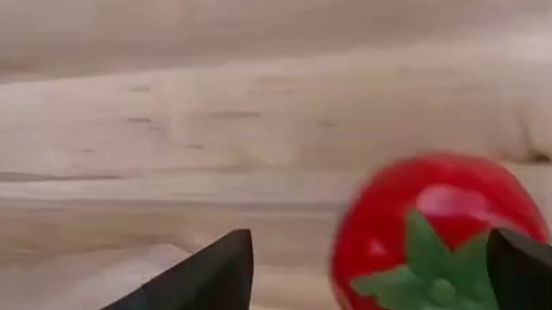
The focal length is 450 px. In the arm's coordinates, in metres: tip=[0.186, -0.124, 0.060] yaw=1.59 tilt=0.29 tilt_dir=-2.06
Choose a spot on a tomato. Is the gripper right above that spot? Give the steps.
Tomato: at (440, 266)
Going straight down, the gripper lands at: (392, 219)
Error right in the image ≈ 0.015 m
Error up in the image ≈ -0.012 m
Image right, in the arm's axes = (cos(yaw), sin(yaw)) = (cos(1.59), sin(1.59)) = (-0.019, 1.000)
Image up, in the arm's axes = (-sin(yaw), cos(yaw)) = (-1.000, -0.019)
Move = error right × image right + error up × image up = 0.015 × (-0.019, 1.000) + (-0.012) × (-1.000, -0.019) = (0.012, 0.015) m
Goal = tip + move = (0.186, -0.124) + (0.012, 0.015) = (0.198, -0.109) m
Length of the move = √(0.012² + 0.015²) = 0.019 m
Lined up (within 0.02 m)? 0.019 < 0.02, so yes
